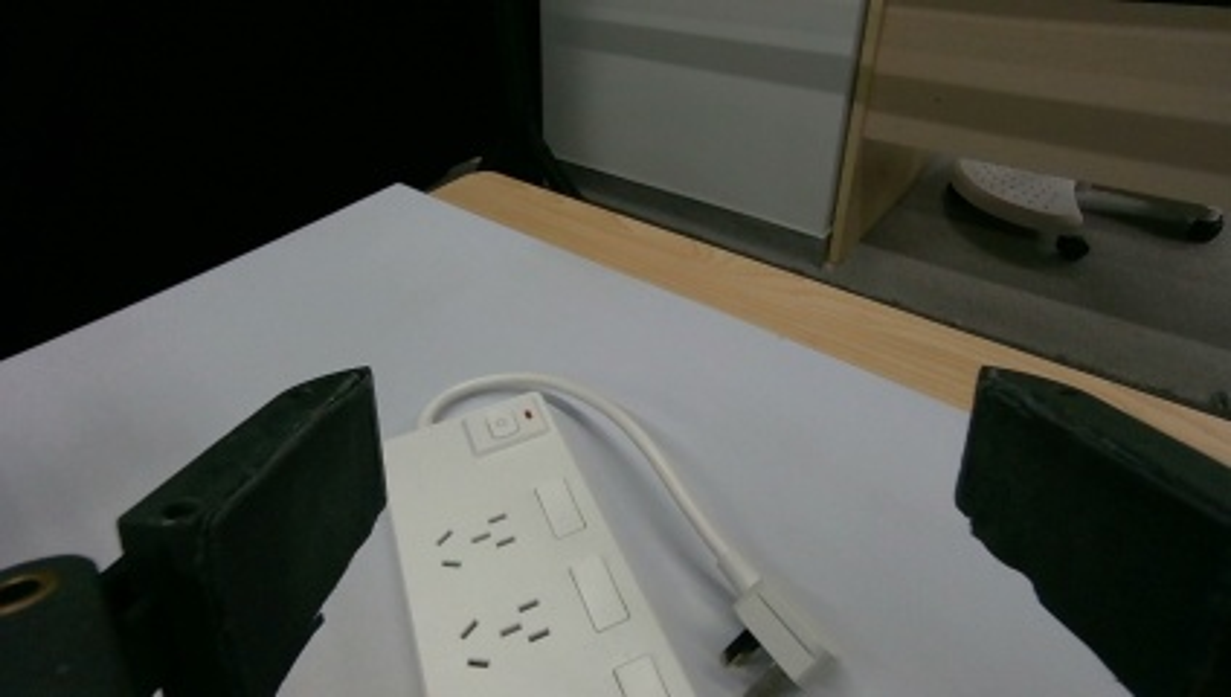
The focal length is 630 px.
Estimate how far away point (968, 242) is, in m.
1.584
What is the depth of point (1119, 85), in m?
1.060
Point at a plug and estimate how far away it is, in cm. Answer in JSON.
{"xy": [779, 634], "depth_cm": 21.7}
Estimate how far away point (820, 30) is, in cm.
127.1
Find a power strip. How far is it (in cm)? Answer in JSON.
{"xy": [532, 617], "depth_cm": 23.6}
